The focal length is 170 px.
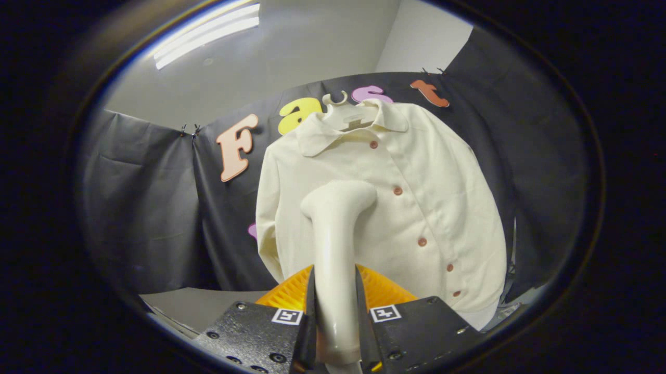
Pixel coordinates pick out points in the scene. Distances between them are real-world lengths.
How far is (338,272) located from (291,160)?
237 mm

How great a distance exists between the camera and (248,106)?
75.0 centimetres

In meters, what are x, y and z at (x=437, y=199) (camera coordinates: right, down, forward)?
(0.165, 0.010, 0.245)

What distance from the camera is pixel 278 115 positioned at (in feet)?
2.305

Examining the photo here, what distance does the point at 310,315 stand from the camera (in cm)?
6.5

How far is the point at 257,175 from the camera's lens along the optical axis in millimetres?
630

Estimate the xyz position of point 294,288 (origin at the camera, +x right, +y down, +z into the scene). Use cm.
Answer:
(-2.9, 7.3, 9.5)

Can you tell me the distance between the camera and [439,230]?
22.7 cm

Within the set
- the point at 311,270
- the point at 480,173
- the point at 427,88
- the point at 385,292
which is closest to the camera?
the point at 385,292

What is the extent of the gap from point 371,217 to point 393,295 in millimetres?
165

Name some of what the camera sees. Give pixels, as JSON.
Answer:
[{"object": "steamer", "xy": [335, 234]}]

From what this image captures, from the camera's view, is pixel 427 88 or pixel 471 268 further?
pixel 427 88

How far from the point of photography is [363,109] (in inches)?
12.80

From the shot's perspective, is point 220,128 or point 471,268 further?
point 220,128

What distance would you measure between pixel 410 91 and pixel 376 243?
943 mm

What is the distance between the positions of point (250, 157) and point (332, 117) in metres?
0.489

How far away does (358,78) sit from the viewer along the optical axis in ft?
2.487

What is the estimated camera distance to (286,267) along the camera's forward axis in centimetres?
23.0
